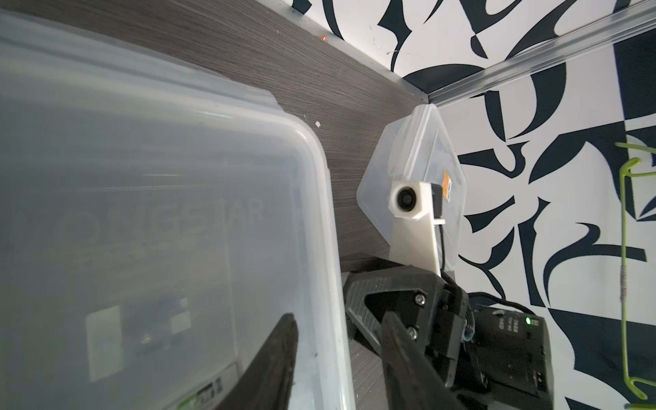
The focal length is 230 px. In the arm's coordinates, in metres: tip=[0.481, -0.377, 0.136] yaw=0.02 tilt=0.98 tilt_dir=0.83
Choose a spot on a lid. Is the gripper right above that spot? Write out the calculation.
Lid: at (167, 218)
Spot straight below the gripper: (224, 287)
Offset right in the image ≈ -0.042 m
Offset up in the image ≈ 0.048 m
Image right, in the arm's axes = (cos(yaw), sin(yaw)) = (cos(0.02), sin(0.02)) = (1.000, 0.020)
Image up, in the arm's axes = (-sin(yaw), cos(yaw)) = (-0.020, 1.000)
Move = offset right × image right + offset up × image up = -0.042 × (1.000, 0.020) + 0.048 × (-0.020, 1.000) = (-0.043, 0.047) m
Goal = tip + move = (0.481, -0.377) + (-0.043, 0.047) = (0.438, -0.330) m
Length of the move = √((-0.043)² + 0.047²) = 0.064 m
Lined up (within 0.02 m)? 0.064 ≥ 0.02, so no
